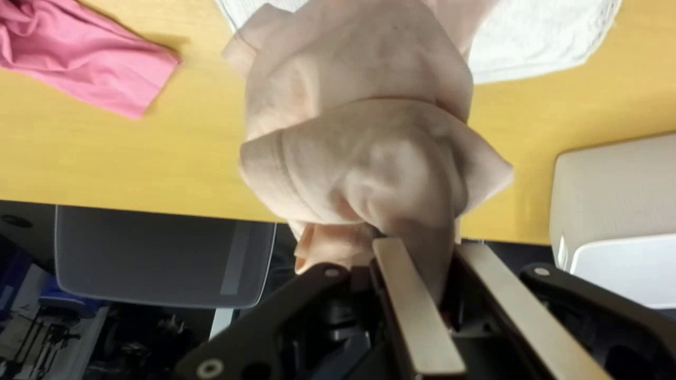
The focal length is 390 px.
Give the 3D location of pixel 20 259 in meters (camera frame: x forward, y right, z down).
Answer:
(3.593, -2.959, 0.621)

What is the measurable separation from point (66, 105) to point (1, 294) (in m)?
4.043

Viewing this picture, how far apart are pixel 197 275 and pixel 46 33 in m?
0.572

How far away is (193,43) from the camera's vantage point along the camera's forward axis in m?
0.481

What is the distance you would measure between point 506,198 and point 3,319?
452.1 cm

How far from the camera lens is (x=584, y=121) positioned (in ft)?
1.795

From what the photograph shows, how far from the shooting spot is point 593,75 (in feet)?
1.577

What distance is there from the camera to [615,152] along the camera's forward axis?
565 millimetres

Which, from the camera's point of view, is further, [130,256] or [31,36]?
[130,256]

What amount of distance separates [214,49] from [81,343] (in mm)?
4470

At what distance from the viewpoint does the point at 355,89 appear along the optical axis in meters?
0.157

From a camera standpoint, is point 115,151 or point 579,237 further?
point 115,151

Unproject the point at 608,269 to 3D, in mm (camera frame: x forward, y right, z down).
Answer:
(699, 484, 139)

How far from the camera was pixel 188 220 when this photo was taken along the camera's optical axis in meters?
0.923

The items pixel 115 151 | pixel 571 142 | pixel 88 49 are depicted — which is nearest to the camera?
pixel 88 49

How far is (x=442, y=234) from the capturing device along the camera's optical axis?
133 mm

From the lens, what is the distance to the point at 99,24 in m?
0.467

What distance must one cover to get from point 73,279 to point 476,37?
0.975m

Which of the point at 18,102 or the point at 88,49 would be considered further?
the point at 18,102

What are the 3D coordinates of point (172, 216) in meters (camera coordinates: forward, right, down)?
(0.926, -0.399, 0.058)

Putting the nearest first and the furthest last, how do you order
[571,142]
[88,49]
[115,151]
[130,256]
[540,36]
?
[540,36], [88,49], [571,142], [115,151], [130,256]

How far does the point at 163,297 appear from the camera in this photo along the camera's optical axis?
0.894 metres

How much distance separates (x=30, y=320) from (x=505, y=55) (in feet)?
15.567
